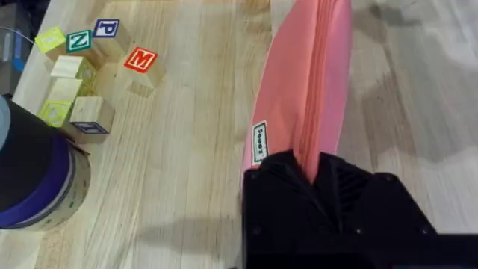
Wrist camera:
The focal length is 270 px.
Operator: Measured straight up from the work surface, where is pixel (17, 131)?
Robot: approx. 8.9 cm
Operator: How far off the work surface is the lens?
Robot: approx. 26.5 cm
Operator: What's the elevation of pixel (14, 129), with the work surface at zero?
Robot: approx. 9.3 cm
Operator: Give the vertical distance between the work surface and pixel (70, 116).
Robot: approx. 2.5 cm
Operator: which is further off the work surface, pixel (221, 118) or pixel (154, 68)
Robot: pixel (154, 68)
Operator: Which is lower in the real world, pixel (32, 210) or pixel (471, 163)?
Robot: pixel (471, 163)
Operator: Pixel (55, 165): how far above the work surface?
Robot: approx. 4.7 cm
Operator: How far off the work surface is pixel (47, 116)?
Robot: approx. 2.9 cm
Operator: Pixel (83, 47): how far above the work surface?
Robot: approx. 2.9 cm
